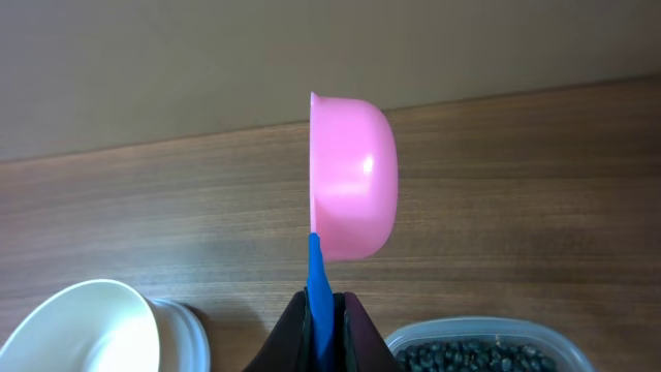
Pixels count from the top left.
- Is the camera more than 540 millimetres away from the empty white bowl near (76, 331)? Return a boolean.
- false
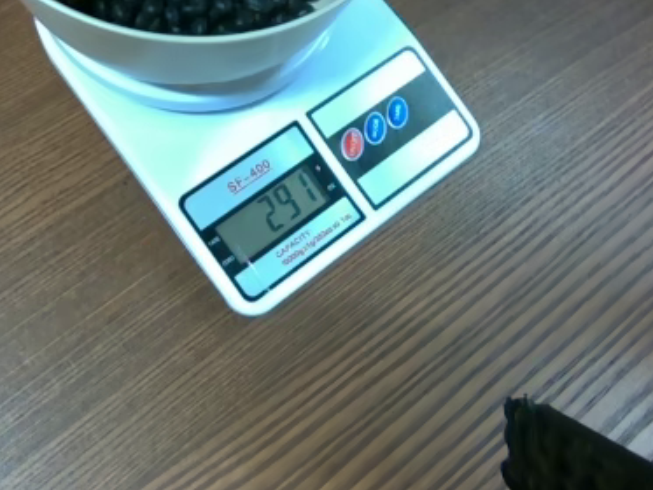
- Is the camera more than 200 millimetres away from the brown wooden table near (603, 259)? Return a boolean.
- true
